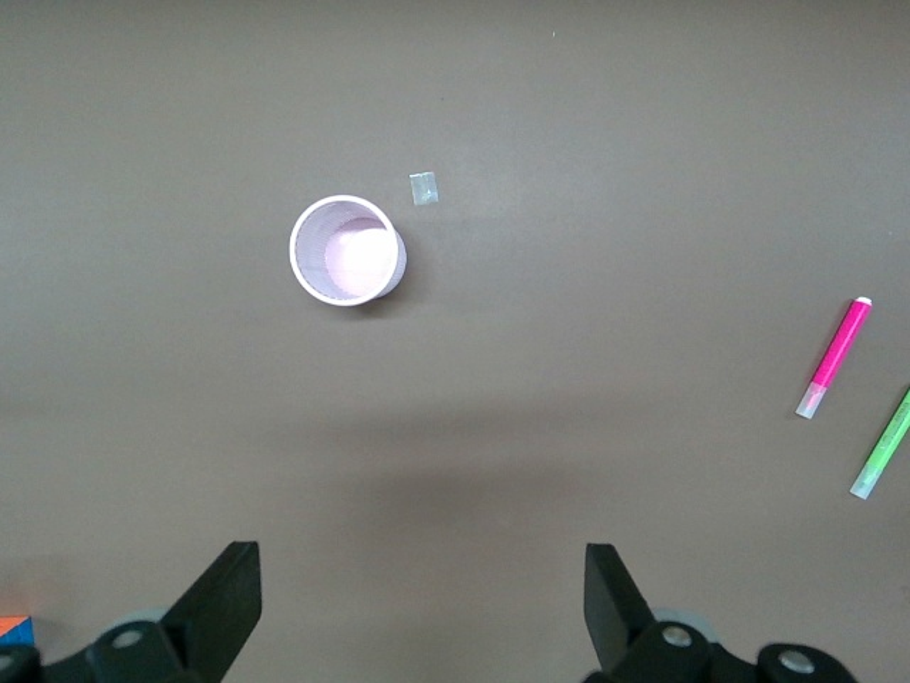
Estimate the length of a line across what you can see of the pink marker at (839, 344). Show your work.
Real size ~ 12.7 cm
Endpoints: (803, 415), (865, 297)
Size in the image = sqrt((865 - 803)**2 + (415 - 297)**2) = 133 px
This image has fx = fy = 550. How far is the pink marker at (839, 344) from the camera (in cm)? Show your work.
Distance from the camera = focal length * real size / size in the image = 550 * 12.7 / 133 = 52.5 cm
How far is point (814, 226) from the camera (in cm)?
52.8
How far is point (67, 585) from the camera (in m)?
0.586
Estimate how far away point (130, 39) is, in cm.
51.1
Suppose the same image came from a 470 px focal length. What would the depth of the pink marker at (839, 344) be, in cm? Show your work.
Distance from the camera = focal length * real size / size in the image = 470 * 12.7 / 133 = 44.9 cm
